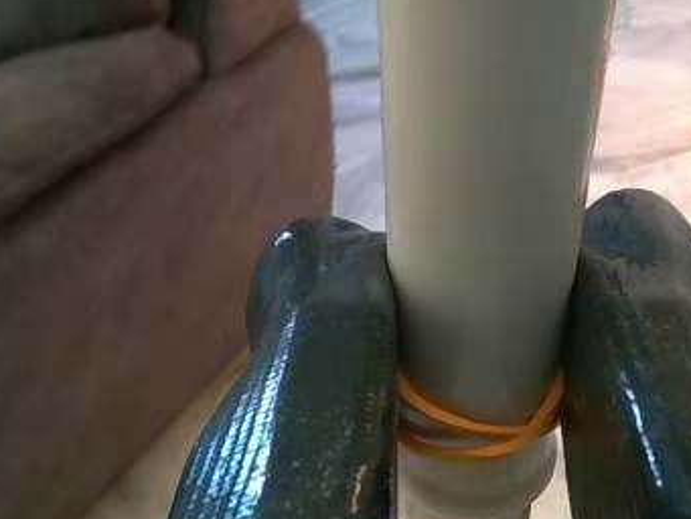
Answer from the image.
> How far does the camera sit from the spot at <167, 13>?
90.1 cm
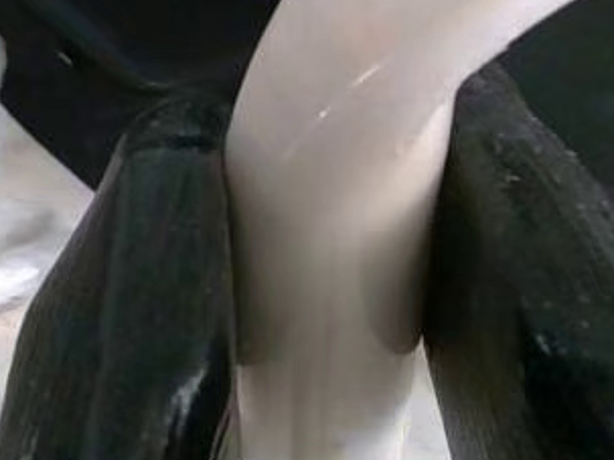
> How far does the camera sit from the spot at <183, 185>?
6.9 cm
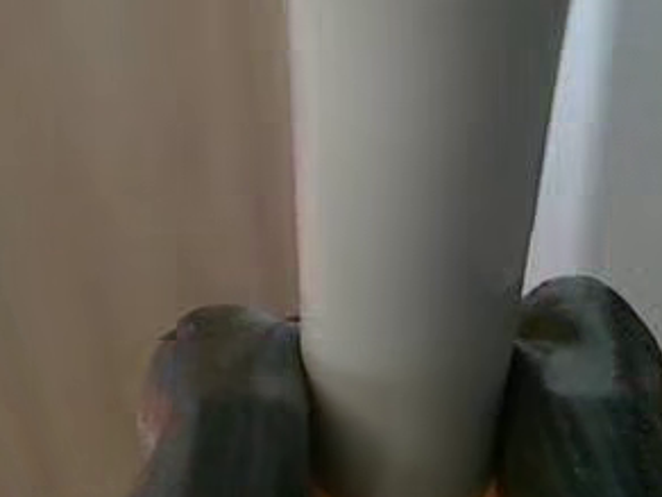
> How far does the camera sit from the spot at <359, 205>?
7.4 cm
